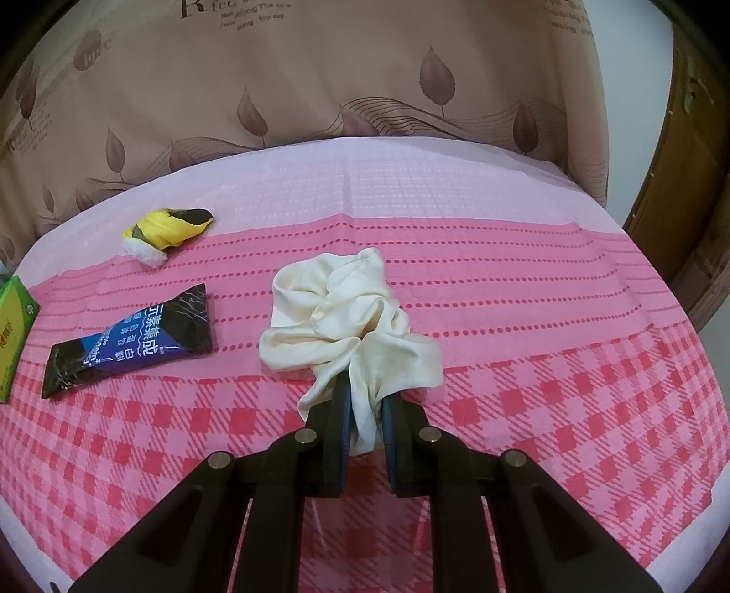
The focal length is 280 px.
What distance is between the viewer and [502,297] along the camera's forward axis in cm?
20.4

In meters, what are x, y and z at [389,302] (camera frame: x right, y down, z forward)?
(0.015, -0.005, 0.160)

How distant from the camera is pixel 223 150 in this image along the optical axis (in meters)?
0.387

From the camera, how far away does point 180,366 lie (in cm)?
17.3

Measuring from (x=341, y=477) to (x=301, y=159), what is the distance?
415 mm

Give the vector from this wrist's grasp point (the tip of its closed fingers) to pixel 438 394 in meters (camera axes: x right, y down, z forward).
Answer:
(0.044, 0.013, 0.031)

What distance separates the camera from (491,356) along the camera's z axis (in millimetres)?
173

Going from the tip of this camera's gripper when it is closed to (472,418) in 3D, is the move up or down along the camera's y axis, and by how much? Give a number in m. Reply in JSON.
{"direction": "down", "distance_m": 0.026}

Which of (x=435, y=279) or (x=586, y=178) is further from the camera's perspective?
(x=586, y=178)

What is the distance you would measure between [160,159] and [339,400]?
543 mm

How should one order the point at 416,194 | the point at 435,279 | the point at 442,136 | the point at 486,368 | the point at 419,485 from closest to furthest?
the point at 419,485 → the point at 486,368 → the point at 435,279 → the point at 416,194 → the point at 442,136

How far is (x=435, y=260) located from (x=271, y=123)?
37.0 cm

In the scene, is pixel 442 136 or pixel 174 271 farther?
pixel 442 136

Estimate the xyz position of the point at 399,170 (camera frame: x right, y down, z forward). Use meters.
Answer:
(0.048, -0.189, 0.342)

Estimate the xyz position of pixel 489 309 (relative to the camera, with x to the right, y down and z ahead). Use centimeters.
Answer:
(9.4, -0.1, 19.7)

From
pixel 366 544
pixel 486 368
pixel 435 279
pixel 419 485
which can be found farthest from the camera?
pixel 435 279

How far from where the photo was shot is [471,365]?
171 mm

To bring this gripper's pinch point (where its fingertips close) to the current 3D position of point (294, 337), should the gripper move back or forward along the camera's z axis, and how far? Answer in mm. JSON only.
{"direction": "forward", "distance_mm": 30}

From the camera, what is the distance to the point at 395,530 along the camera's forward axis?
0.365 ft

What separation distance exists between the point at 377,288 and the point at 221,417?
0.128 meters

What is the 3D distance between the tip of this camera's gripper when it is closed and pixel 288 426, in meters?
0.058

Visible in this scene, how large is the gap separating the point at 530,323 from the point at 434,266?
0.299 feet

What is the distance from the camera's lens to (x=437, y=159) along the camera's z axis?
1.200ft

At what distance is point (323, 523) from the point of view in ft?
0.375

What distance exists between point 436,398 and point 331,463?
10.1 cm

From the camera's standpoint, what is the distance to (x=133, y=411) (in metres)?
0.149

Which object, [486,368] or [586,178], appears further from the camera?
[586,178]
